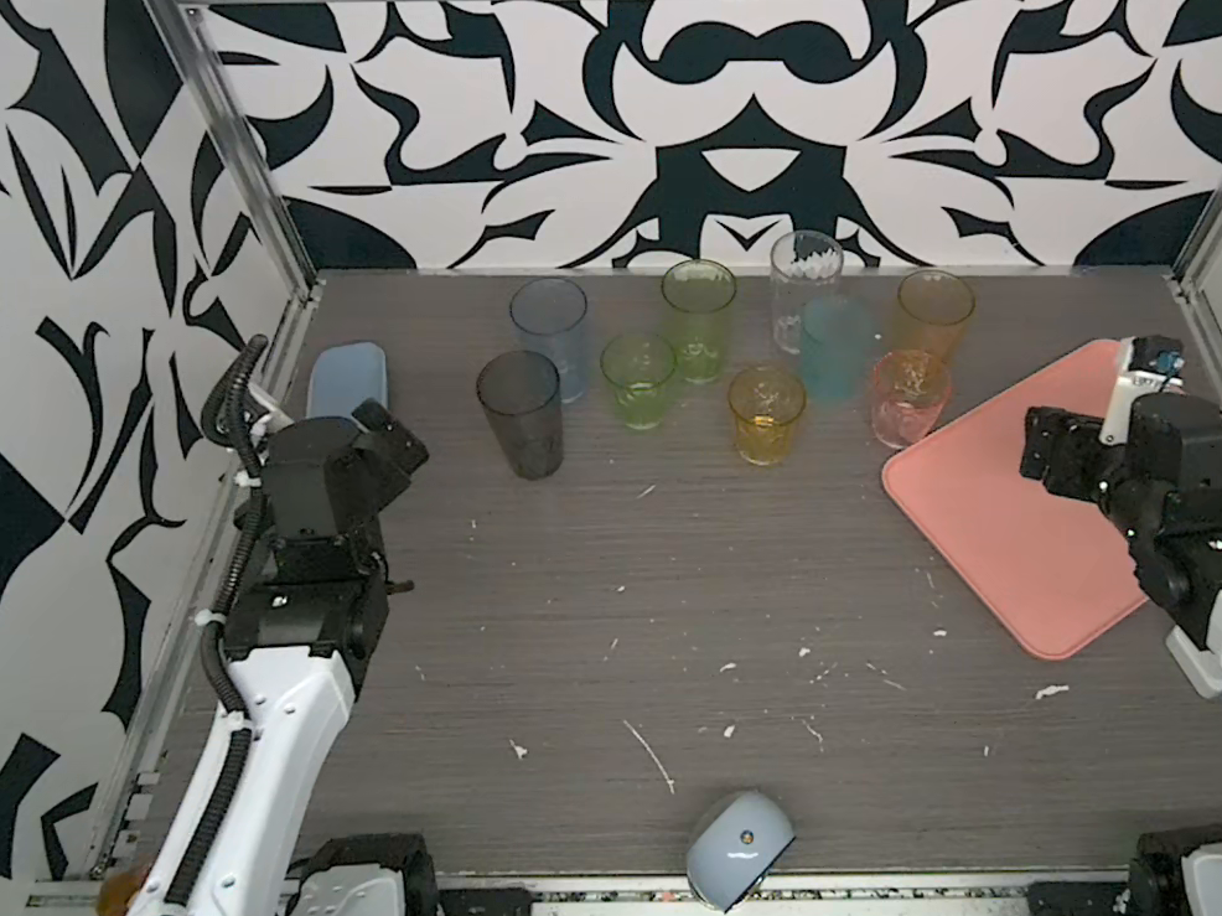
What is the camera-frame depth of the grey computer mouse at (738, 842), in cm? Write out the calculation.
Edge pixels: (693, 886), (782, 797)
Physical span ≈ 9.5 cm
Apparent span = √((782 - 693)² + (886 - 797)²) = 126 px
Focal length ≈ 940 px
Distance from the camera = focal length · physical span / apparent span = 940 · 9.5 / 126 = 70.9 cm
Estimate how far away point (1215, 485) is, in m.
0.639
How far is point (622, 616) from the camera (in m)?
0.945
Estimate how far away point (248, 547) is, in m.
0.601
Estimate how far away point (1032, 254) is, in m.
1.282
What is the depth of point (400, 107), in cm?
109.2
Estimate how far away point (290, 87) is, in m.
1.065
